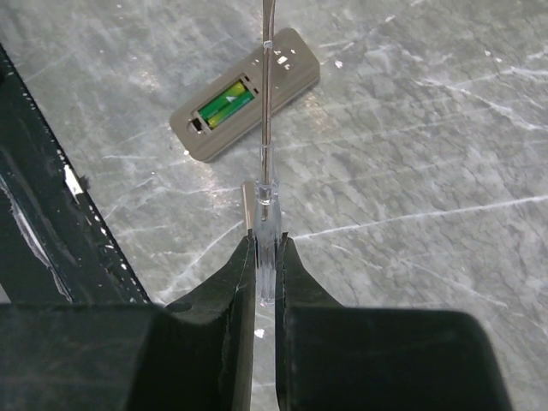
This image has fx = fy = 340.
Which object, the point at column 49, row 136 or the point at column 297, row 72, has more distance to the camera?
point at column 49, row 136
Estimate the camera's range to the point at column 401, row 126. [centimeters]
28.3
What distance is there between the point at column 27, row 119 and the point at column 297, row 72? [centimeters]
25.9
What's the camera's distance to the point at column 216, row 186? [centimeters]
30.0
What is the depth value of the point at column 352, row 300? [centimeters]
28.9
